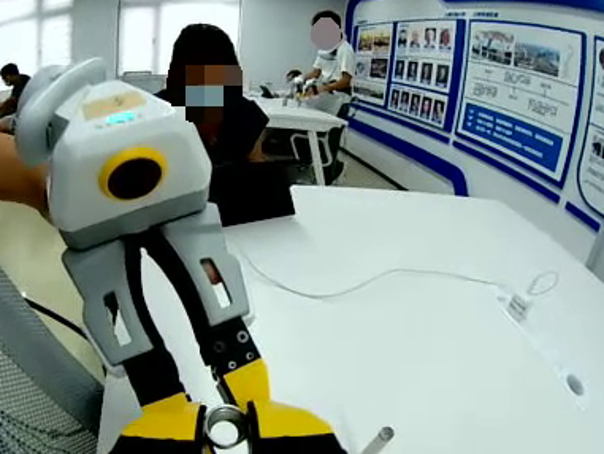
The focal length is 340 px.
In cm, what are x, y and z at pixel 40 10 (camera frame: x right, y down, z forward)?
(-324.3, -307.1, 274.3)

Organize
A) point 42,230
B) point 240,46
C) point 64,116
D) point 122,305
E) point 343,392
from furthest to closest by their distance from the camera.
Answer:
point 240,46
point 42,230
point 343,392
point 122,305
point 64,116

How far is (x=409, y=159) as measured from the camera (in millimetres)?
3396

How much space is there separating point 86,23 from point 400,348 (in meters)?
4.876

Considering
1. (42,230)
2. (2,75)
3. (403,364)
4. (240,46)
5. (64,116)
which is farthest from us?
(240,46)

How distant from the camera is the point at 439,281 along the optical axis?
524 mm

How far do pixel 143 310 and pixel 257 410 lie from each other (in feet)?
0.257

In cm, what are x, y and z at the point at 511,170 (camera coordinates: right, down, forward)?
(161.0, -43.3, 215.3)

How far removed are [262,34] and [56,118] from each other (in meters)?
4.637

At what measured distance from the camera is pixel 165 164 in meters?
0.122

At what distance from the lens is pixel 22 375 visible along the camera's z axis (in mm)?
173

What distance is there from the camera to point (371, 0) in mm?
3485

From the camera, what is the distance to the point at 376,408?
28.9 cm

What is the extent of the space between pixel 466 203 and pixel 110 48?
4.455 m

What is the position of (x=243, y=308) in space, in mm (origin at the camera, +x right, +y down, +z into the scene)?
(-27, 38, 152)

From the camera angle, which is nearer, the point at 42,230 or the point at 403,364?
the point at 403,364

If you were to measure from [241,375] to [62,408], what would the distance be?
209mm

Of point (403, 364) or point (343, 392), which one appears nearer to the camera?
point (343, 392)

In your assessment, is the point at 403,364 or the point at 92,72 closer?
the point at 92,72

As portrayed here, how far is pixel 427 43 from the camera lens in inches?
110.21

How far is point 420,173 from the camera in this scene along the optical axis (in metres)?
3.247

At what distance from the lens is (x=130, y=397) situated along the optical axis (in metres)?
0.243

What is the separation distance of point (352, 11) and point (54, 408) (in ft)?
16.425
